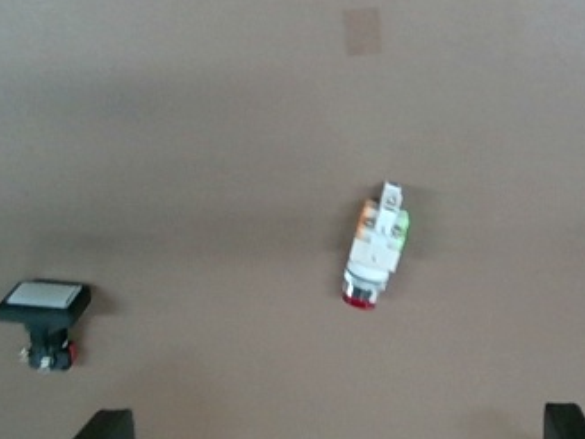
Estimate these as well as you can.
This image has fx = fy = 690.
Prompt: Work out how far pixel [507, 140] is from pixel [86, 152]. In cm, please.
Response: approximately 28.3 centimeters

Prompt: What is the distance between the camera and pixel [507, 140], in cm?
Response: approximately 44.7 centimeters

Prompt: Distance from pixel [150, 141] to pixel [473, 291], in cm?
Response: approximately 24.4 centimeters

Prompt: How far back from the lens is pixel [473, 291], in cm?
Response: approximately 48.0 centimeters

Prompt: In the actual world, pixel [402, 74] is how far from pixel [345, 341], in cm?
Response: approximately 19.4 centimeters

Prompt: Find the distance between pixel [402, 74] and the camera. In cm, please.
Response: approximately 44.3 centimeters

